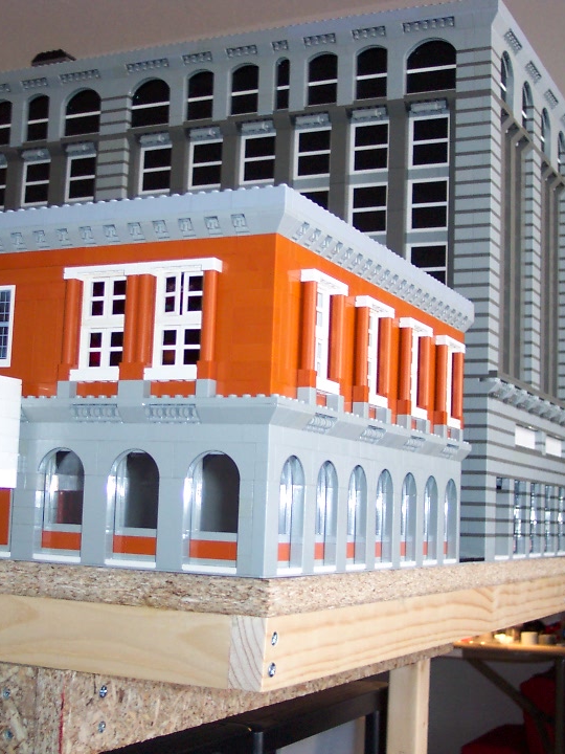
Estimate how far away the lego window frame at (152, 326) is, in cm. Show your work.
Edges: (66, 304), (216, 303)
Actual size ~ 8.3 cm
Apparent size = sqrt((216 - 66)**2 + (304 - 303)**2) = 150 px
Focal length ~ 1190 px
Depth = focal length * actual size / apparent size = 1190 * 8.3 / 150 = 65.8 cm
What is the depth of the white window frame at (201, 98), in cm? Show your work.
Edges: (201, 71), (200, 120)
Actual size ~ 4.7 cm
Apparent size = sqrt((201 - 200)**2 + (120 - 71)**2) = 49 px
Depth = focal length * actual size / apparent size = 1190 * 4.7 / 49 = 114.1 cm
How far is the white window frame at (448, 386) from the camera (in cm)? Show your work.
Edges: (449, 336), (446, 424)
Actual size ~ 6.6 cm
Apparent size = sqrt((449 - 446)**2 + (424 - 336)**2) = 88 px
Depth = focal length * actual size / apparent size = 1190 * 6.6 / 88 = 89.2 cm
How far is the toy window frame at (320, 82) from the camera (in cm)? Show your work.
Edges: (322, 54), (322, 105)
Actual size ~ 4.7 cm
Apparent size = 105 - 54 = 51 px
Depth = focal length * actual size / apparent size = 1190 * 4.7 / 51 = 109.7 cm
